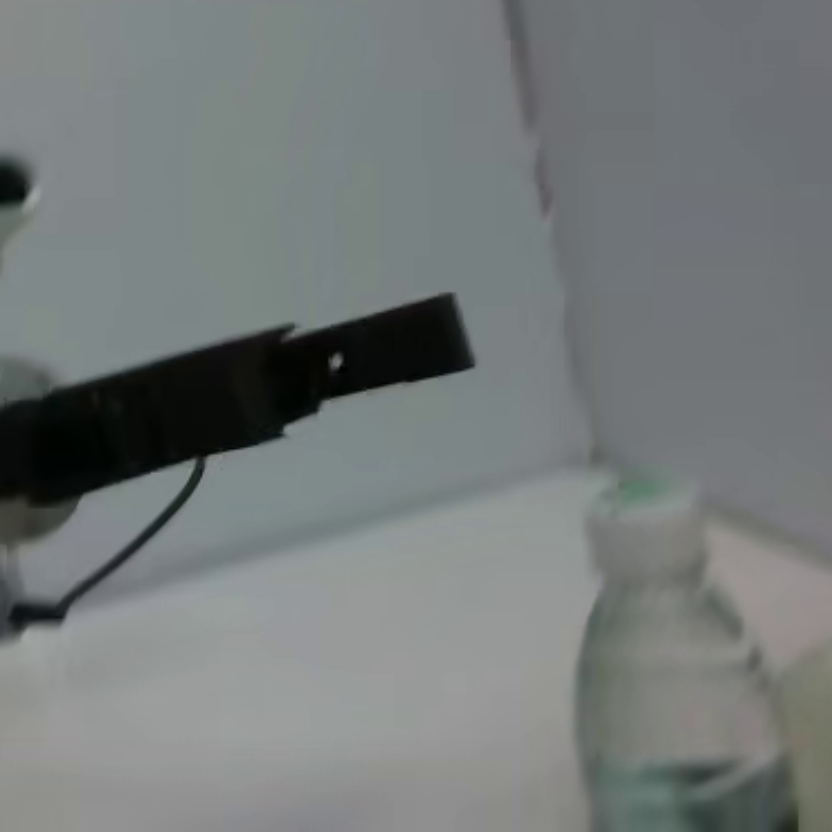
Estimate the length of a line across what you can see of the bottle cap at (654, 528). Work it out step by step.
Physical size ≈ 3.2 cm
Edges: (590, 534), (702, 524)
Apparent size = √((702 - 590)² + (534 - 524)²) = 112 px
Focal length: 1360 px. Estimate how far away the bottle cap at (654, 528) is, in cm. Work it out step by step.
Depth = focal length · physical size / apparent size = 1360 · 3.2 / 112 = 38.9 cm
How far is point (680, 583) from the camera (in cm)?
39.7
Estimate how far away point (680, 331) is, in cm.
82.6
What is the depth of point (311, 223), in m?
0.876
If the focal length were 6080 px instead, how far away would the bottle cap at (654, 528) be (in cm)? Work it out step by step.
Depth = focal length · physical size / apparent size = 6080 · 3.2 / 112 = 173.7 cm
